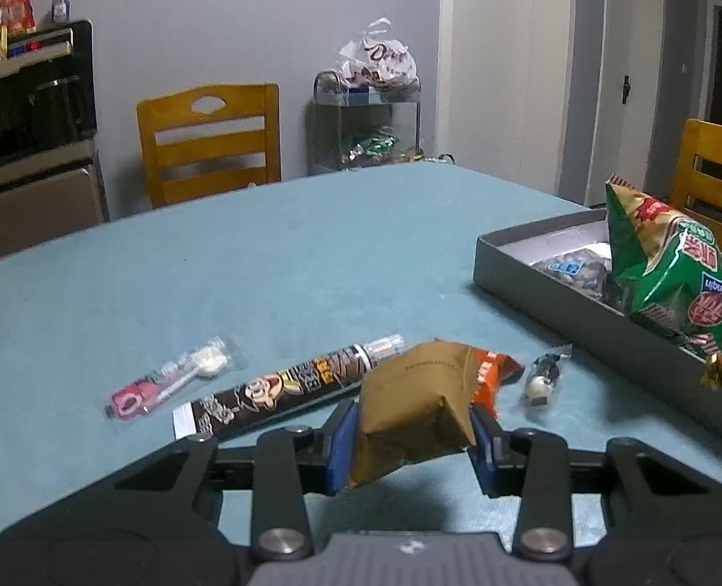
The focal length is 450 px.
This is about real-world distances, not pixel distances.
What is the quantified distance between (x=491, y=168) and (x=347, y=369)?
2.257 metres

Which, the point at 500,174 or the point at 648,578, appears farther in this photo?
the point at 500,174

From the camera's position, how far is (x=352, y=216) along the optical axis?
19.31 inches

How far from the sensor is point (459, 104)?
1.892 meters

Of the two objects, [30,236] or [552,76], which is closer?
[30,236]

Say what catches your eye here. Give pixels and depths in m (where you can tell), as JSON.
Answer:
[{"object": "small clear-wrapped sweet", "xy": [543, 384]}, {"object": "grey box", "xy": [666, 360], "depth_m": 0.200}, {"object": "green chip bag", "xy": [672, 281], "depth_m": 0.195}, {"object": "tan snack packet", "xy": [415, 414], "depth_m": 0.127}, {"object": "pink-handled lollipop", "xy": [175, 381], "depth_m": 0.241}, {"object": "cabinet", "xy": [32, 90]}]

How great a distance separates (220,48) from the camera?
1.237 m

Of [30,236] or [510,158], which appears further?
[510,158]

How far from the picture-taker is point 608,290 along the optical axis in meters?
0.269

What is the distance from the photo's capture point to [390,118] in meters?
1.576

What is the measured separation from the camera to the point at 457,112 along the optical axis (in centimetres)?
190.8

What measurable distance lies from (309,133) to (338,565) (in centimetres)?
161.7

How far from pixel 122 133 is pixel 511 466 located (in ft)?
4.821

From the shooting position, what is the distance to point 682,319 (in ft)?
0.650

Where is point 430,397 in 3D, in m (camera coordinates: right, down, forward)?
(0.020, 0.031, 0.128)

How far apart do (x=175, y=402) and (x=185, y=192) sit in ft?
3.785

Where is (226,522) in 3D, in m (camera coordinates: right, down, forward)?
(-0.059, 0.096, 0.164)

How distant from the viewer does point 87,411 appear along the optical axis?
22.2 cm
